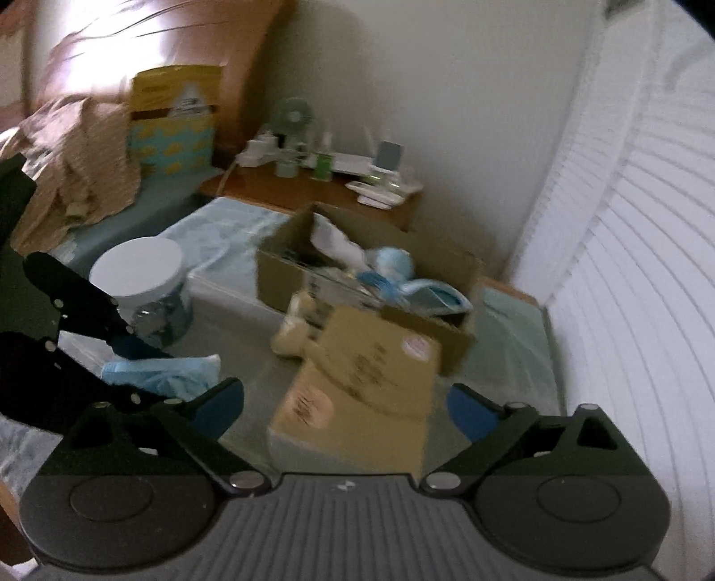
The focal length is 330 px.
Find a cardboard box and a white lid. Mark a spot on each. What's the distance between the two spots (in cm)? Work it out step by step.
Cardboard box: at (356, 408), depth ≈ 20.5 cm
White lid: at (142, 269), depth ≈ 25.8 cm
Gap in the image plane ≈ 21.3 cm
Depth gap = 25.8 - 20.5 = 5.3 cm
Total distance = √(gap in the image plane² + depth gap²) = √(21.3² + 5.3²) = 21.9 cm
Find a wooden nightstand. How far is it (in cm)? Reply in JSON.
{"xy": [257, 186], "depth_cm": 73.5}
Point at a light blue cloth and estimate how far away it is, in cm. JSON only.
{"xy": [184, 378], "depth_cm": 19.4}
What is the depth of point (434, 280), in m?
0.396
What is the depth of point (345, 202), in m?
0.734
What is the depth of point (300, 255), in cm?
38.8
